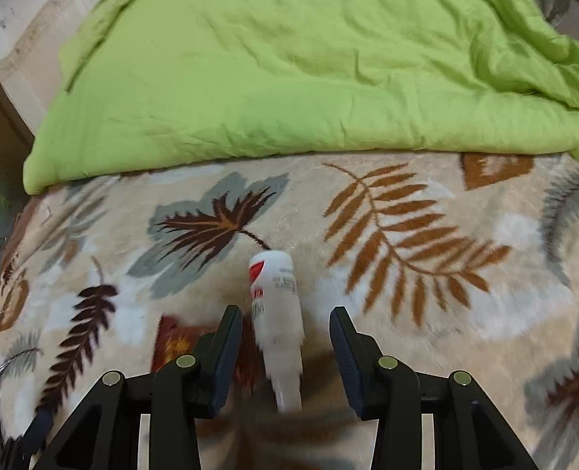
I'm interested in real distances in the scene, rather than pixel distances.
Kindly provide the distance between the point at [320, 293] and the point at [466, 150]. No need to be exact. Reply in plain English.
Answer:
distance from the point at [320, 293] to the point at [466, 150] is roughly 22 centimeters
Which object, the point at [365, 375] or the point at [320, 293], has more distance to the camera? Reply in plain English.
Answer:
Of the point at [365, 375] and the point at [320, 293], the one farther from the camera is the point at [320, 293].
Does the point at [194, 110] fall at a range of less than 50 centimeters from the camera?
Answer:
Yes.
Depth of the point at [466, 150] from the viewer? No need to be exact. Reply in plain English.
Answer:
The distance from the camera to the point at [466, 150] comes out to 21 centimeters.
